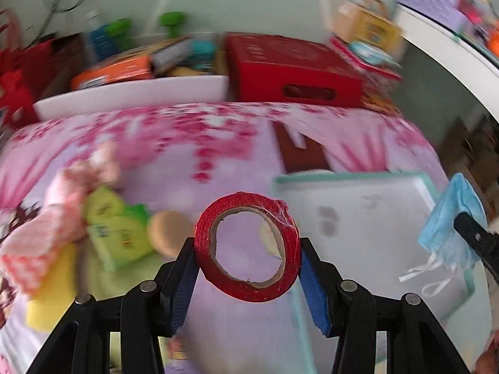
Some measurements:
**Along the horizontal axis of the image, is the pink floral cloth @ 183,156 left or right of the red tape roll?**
left

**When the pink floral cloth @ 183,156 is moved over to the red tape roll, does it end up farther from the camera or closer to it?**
closer

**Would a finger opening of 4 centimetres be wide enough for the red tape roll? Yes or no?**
no

